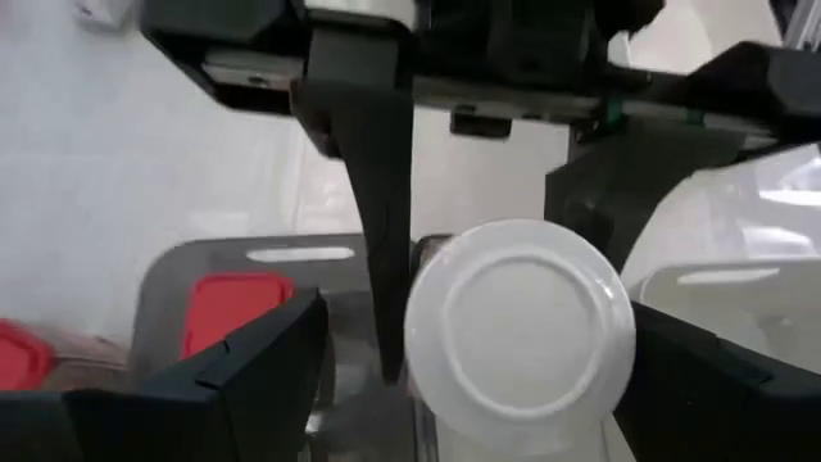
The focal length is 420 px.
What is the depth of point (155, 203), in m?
0.267
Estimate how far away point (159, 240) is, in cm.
25.9
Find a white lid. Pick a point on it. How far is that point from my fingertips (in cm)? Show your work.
Where the fingertips would meet: pixel (452, 309), depth: about 11.0 cm
White lid: pixel (520, 329), depth: about 7.4 cm
Forward = object depth - fingertip depth = 7.4 - 11.0 = -3.6 cm
Right of the fingertips: about 0.9 cm
Down from the fingertips: about -0.3 cm
Total distance = sqrt(forward^2 + right^2 + down^2) = sqrt((-3.6)^2 + 0.9^2 + (-0.3)^2) = 3.7 cm
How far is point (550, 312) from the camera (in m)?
0.075
